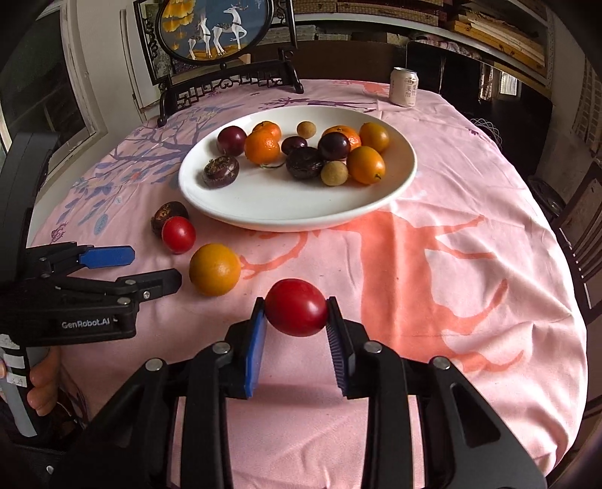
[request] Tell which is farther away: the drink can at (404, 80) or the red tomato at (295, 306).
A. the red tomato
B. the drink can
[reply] B.
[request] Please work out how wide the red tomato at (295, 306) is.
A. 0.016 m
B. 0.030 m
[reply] B.
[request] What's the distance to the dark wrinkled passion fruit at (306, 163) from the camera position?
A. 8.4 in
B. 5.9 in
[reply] A.
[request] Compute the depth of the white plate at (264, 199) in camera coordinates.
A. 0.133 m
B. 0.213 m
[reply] B.
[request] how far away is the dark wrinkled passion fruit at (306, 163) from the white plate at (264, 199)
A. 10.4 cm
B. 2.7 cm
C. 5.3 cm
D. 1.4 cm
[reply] C.
